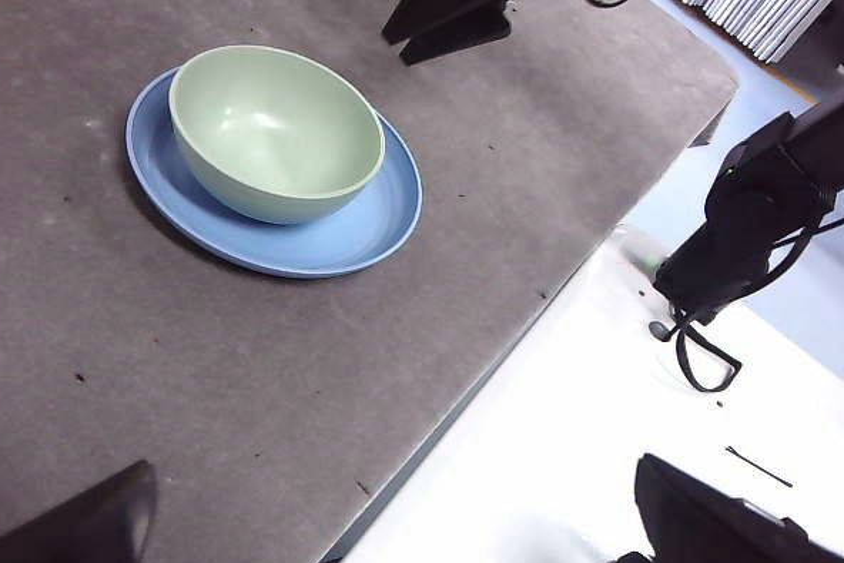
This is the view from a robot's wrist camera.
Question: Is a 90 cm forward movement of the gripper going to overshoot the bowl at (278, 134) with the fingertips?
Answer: yes

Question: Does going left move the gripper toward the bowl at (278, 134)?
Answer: yes

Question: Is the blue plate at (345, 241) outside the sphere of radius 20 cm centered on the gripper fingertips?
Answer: yes

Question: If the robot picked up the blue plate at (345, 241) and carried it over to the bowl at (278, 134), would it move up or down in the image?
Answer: up

